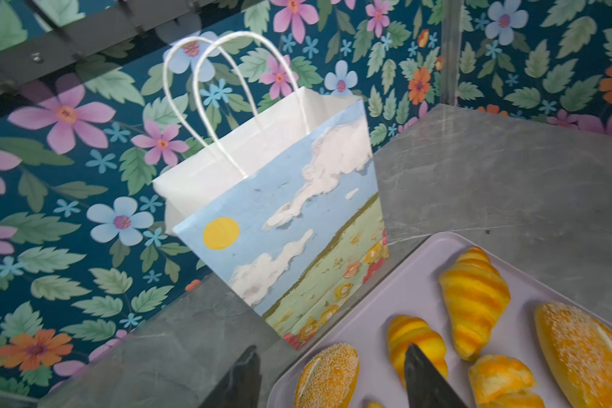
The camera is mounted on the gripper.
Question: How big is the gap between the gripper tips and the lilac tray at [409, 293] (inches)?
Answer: 12.3 in

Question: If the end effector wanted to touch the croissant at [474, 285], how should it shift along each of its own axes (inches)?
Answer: right 7.2 in; down 4.8 in; forward 7.0 in

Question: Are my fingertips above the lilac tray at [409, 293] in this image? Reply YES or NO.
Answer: NO

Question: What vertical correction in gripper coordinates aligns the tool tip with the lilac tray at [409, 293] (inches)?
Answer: down 7.0 in

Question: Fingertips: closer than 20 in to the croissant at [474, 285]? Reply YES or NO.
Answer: YES

